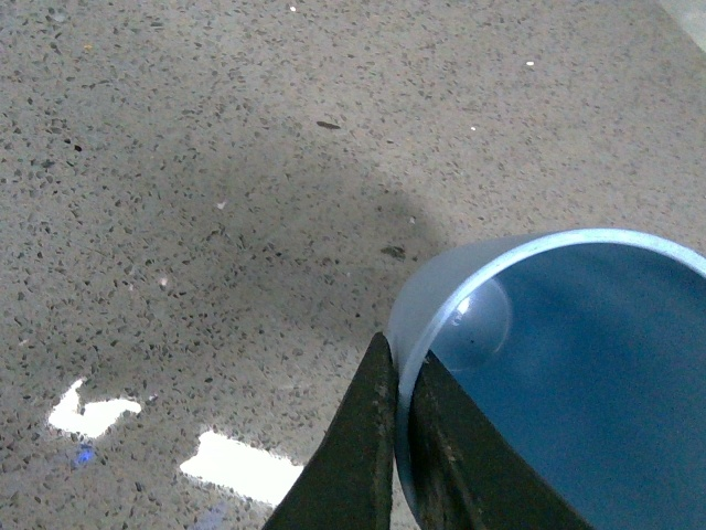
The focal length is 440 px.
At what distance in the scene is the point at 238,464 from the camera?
17.8cm

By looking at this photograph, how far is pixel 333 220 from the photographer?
203 millimetres

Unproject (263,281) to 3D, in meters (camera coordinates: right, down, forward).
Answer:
(-0.038, 0.004, 0.188)

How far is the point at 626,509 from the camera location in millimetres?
109

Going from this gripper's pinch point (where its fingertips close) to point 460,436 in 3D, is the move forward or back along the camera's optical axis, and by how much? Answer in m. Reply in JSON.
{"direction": "back", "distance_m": 0.033}

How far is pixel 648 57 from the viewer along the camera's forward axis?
0.309 metres

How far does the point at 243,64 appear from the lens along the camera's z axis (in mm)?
195

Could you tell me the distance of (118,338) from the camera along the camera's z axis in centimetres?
16.5

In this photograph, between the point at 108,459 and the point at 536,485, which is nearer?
the point at 536,485

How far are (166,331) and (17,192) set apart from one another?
72mm

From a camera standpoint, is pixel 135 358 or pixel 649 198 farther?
pixel 649 198

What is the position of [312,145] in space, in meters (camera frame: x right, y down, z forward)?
(-0.018, -0.058, 0.203)

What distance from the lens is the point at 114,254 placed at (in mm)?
167

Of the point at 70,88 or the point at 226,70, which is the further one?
the point at 226,70

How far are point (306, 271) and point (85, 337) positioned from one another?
8.9 cm

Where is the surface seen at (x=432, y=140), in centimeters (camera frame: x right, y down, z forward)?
(4.2, -6.8, 22.9)

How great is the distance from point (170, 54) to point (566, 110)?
22.7 cm

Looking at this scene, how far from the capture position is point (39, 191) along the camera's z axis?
16.0 centimetres

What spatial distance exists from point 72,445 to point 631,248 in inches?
7.22

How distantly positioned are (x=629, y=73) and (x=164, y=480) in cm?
36.3

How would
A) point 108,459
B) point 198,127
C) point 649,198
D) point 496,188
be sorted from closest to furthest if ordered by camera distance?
point 108,459
point 198,127
point 496,188
point 649,198

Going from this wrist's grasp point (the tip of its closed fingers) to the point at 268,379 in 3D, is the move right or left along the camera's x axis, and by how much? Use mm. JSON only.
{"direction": "left", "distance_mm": 46}

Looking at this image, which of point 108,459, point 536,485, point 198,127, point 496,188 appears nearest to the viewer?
point 536,485

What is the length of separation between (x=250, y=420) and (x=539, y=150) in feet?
0.709

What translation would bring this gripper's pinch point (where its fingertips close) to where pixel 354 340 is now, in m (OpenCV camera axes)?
(-0.009, 0.013, 0.100)

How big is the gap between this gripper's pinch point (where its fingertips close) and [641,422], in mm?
71

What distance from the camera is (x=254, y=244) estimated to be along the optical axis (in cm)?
18.8
